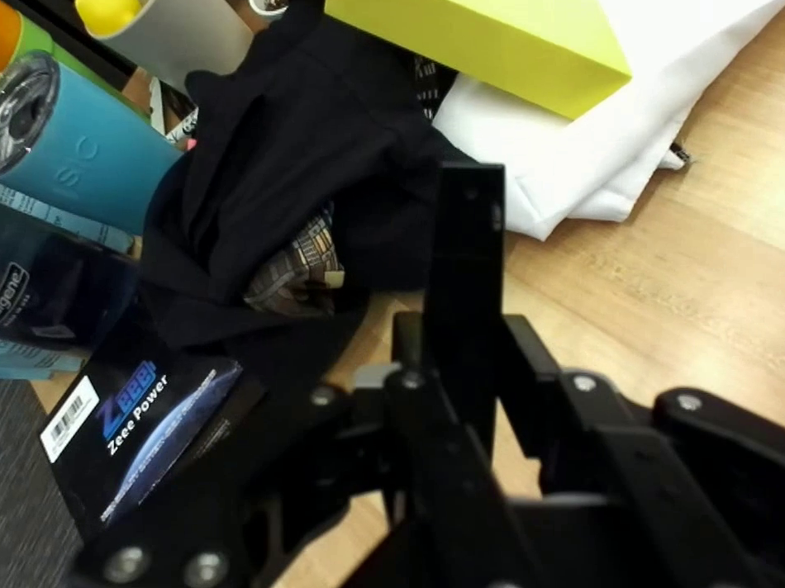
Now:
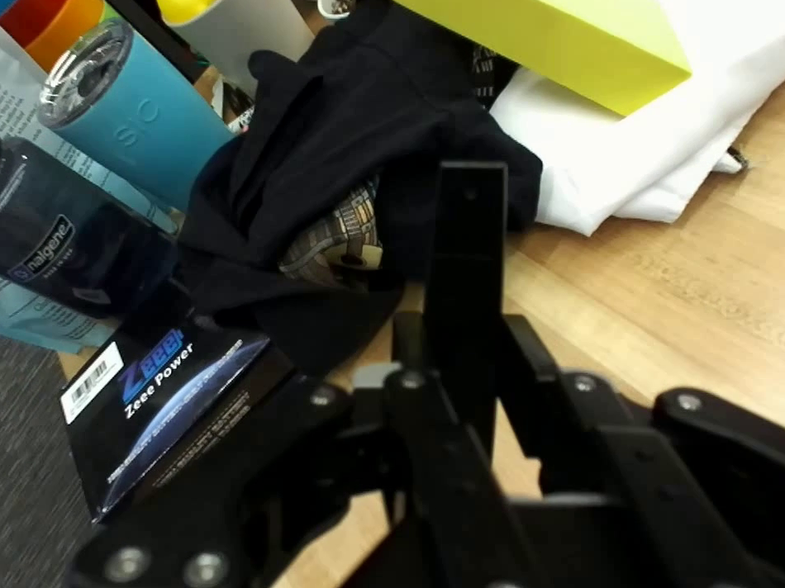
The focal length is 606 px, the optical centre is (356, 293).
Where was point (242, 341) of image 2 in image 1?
[216, 371]
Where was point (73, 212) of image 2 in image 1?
[22, 251]
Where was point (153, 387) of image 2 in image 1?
[132, 422]
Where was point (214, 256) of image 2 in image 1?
[176, 291]
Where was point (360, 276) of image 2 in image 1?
[326, 293]
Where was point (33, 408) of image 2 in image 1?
[8, 401]
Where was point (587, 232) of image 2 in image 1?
[542, 237]
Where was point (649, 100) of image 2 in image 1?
[592, 102]
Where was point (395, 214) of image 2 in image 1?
[354, 236]
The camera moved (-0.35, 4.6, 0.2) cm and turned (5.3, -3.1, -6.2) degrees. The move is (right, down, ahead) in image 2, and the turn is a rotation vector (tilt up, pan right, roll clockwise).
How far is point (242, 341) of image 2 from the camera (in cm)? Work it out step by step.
Same point in image 1: (216, 371)
Lens distortion: small
With the camera's turn undone = (216, 371) rotated by (-5.3, 3.1, 6.2) degrees = (238, 414)
Shift in y = 414 − 341 = 73 px
Pixels from centre = 414 − 293 = 121 px
Depth = (focal length × move down − pixels from centre × move ahead) ÷ shift = (606 × 4.6 − 121 × 0.2) ÷ 73 = (2787.6 − 24.2) ÷ 73 = 2763.4 ÷ 73 = 37.9 cm
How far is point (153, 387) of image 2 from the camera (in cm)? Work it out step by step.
Same point in image 1: (132, 422)
Lens distortion: small
With the camera's turn undone = (132, 422) rotated by (-5.3, 3.1, 6.2) degrees = (148, 455)
Shift in y = 455 − 387 = 68 px
Pixels from centre = 455 − 293 = 162 px
Depth = (focal length × move down − pixels from centre × move ahead) ÷ shift = (606 × 4.6 − 162 × 0.2) ÷ 68 = (2787.6 − 32.4) ÷ 68 = 2755.2 ÷ 68 = 40.5 cm
